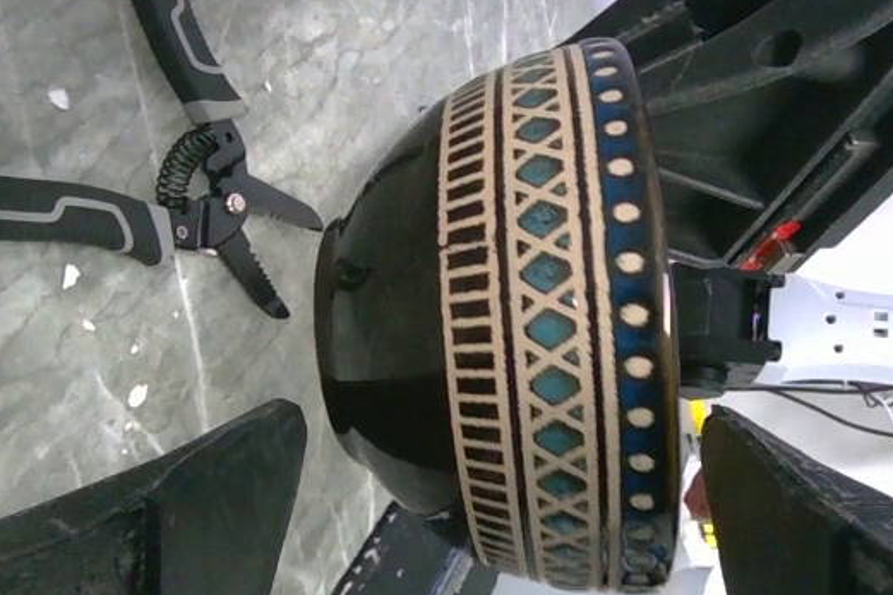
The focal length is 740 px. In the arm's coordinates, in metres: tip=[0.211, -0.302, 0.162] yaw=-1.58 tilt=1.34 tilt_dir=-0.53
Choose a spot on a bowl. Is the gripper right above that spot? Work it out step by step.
Bowl: at (492, 306)
Going straight down, the gripper lands at: (37, 410)
Error right in the image ≈ -0.037 m (measured in the arm's xy plane; from this camera angle, the point appears right of the landing spot)
Error up in the image ≈ 0.016 m
Image right, in the arm's axes = (cos(yaw), sin(yaw)) = (cos(-1.58), sin(-1.58)) = (-0.009, -1.000)
Image up, in the arm's axes = (-sin(yaw), cos(yaw)) = (1.000, -0.009)
Move = error right * image right + error up * image up = -0.037 * (-0.009, -1.000) + 0.016 * (1.000, -0.009) = (0.016, 0.037) m
Goal = tip + move = (0.211, -0.302) + (0.016, 0.037) = (0.227, -0.265) m
Length of the move = sqrt(0.016^2 + 0.037^2) = 0.040 m
Lined up (within 0.02 m)? 0.040 >= 0.02, so no
